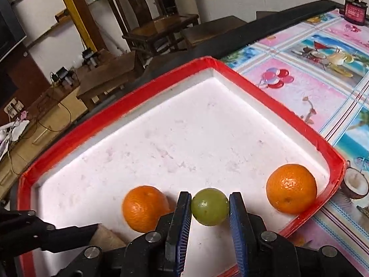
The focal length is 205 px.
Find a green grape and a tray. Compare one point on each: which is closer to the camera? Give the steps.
Green grape: pixel (210, 206), depth: about 11.4 cm
Tray: pixel (272, 108), depth: about 18.1 cm
Depths: 11.4 < 18.1
Closer to the camera: green grape
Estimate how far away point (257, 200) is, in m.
0.15
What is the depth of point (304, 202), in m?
0.12
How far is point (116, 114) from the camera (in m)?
0.22
